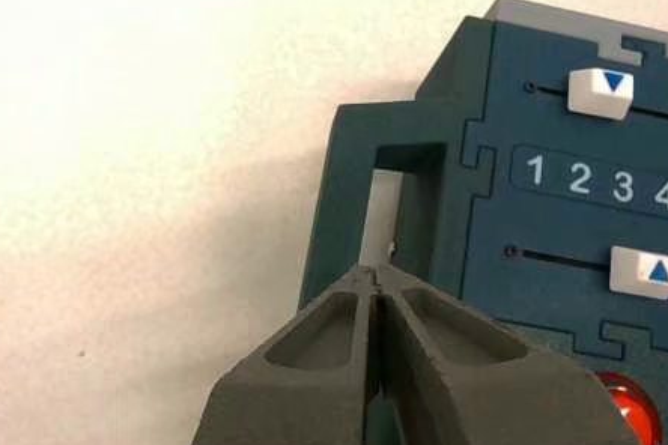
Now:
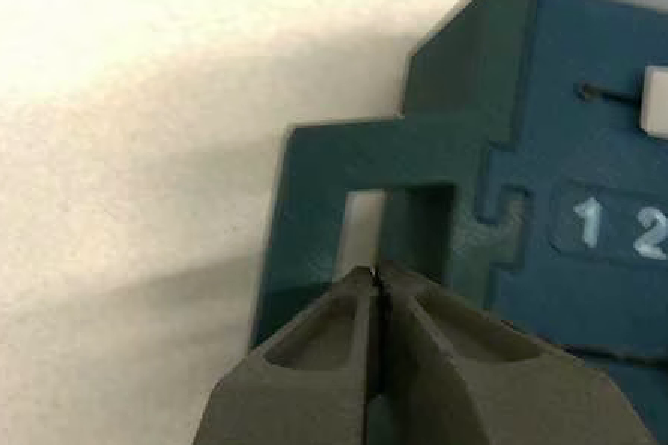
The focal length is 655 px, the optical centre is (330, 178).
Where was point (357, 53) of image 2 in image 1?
[376, 94]
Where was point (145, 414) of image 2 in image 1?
[215, 361]
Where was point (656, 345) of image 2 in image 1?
[589, 252]
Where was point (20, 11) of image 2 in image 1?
[133, 63]
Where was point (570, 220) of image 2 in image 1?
[524, 168]
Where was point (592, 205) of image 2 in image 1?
[539, 159]
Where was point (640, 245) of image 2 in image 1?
[572, 185]
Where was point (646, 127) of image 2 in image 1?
[570, 107]
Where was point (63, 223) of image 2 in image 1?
[159, 213]
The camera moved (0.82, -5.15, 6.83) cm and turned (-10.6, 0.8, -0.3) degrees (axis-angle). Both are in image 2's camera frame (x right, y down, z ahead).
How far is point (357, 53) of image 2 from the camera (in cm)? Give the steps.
Match in image 1: (376, 94)
Lens distortion: small
Without the rotation = (376, 94) rotated by (10.6, -0.8, 0.3) degrees = (369, -33)
Shift in y = -33 - 53 = -86 px
Pixels from centre = -33 - 178 = -211 px
Depth = (focal length × move down - pixels from centre × move ahead) / shift = (655 × (-5.15) - (-211) × 6.83) / (-86) = (-3373.25 - (-1441.13)) / (-86) = -1932.12 / (-86) = 22.5 cm
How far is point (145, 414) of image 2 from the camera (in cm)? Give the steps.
Match in image 1: (215, 361)
Lens distortion: small
Without the rotation = (215, 361) rotated by (10.6, -0.8, 0.3) degrees = (209, 235)
Shift in y = 235 - 414 = -179 px
Pixels from centre = 235 - 178 = 57 px
Depth = (focal length × move down - pixels from centre × move ahead) / shift = (655 × (-5.15) - 57 × 6.83) / (-179) = (-3373.25 - 389.31) / (-179) = -3762.56 / (-179) = 21.0 cm
